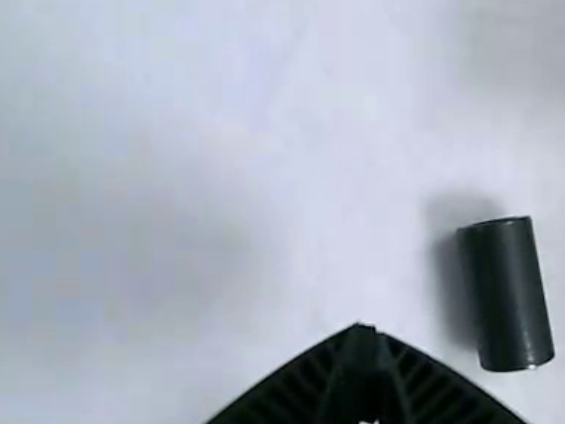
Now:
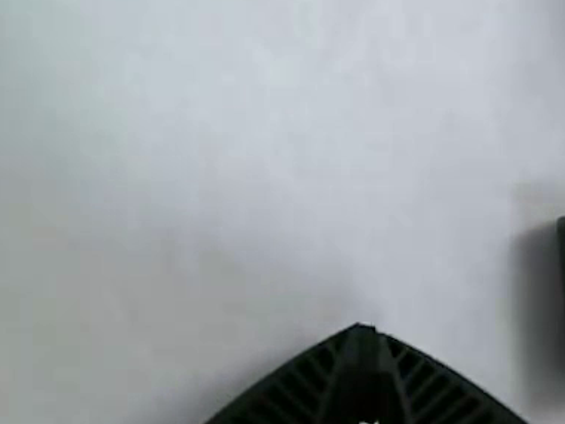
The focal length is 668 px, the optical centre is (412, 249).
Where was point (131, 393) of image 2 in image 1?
[118, 397]
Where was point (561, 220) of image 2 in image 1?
[459, 230]
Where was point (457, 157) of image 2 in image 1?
[372, 183]
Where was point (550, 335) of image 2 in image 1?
[460, 321]
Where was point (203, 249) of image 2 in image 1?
[168, 275]
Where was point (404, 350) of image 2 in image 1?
on the gripper
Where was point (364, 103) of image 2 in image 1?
[291, 143]
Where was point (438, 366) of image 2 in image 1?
on the gripper
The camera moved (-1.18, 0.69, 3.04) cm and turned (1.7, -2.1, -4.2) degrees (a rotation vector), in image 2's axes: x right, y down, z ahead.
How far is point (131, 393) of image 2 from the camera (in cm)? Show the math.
In image 1: (118, 397)
Lens distortion: small
With the camera's turn undone = (118, 397) rotated by (-1.7, 2.1, 4.2) degrees = (134, 395)
Shift in x = 134 - 131 = 3 px, too small to triangulate
Depth ~ 13.1 cm
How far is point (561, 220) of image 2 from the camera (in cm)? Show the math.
In image 1: (459, 230)
Lens distortion: small
With the camera's turn undone = (459, 230) rotated by (-1.7, 2.1, 4.2) degrees = (484, 254)
Shift in x = 484 - 561 = -77 px
Pixels from centre = 484 - 412 = 72 px
Depth = (focal length * move right - pixels from centre * move ahead) / shift = (668 * (-1.18) - 72 * 3.04) / (-77) = (-788.24 - 218.88) / (-77) = -1007.12 / (-77) = 13.1 cm
